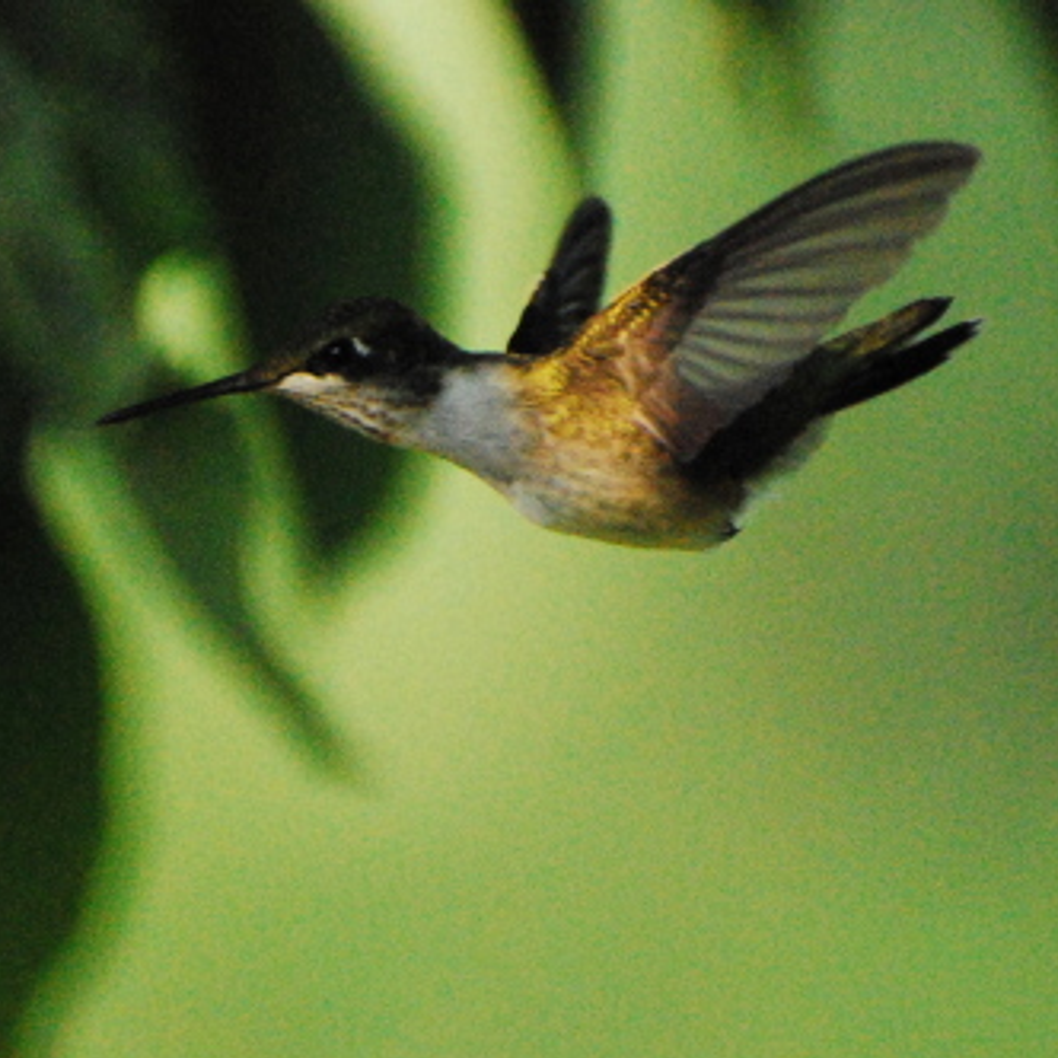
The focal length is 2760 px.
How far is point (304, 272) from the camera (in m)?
0.346
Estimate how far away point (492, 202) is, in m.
0.363
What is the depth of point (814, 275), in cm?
24.7
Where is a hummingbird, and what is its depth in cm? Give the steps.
Pixel: (648, 361)
Edge pixels: (106, 419), (948, 304)
Apparent size = sqrt((948 - 106)^2 + (419 - 304)^2) = 850 px
Physical size ≈ 8.2 cm
Distance = focal length * physical size / apparent size = 2760 * 8.2 / 850 = 26.6 cm
